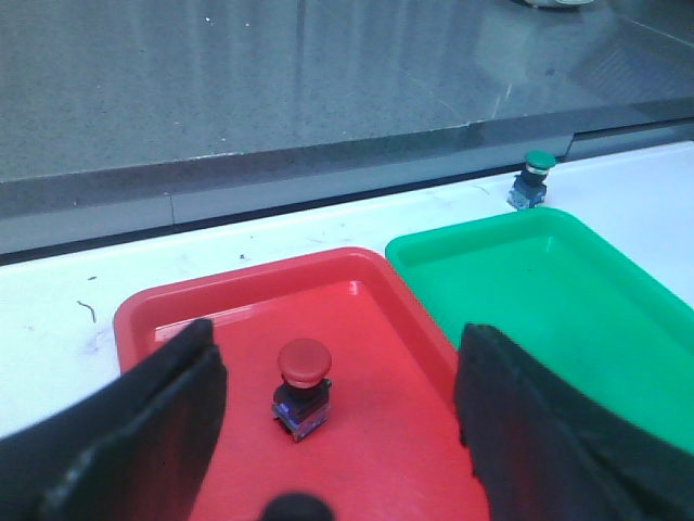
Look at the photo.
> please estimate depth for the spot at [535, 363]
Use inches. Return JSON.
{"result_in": 3.7}
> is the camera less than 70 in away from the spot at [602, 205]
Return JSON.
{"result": true}
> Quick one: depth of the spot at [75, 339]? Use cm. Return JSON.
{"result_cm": 47.1}
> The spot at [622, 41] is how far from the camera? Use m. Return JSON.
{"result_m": 1.004}
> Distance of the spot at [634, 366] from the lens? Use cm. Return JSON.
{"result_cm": 50.0}
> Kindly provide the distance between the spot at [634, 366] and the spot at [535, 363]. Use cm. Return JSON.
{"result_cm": 48.0}
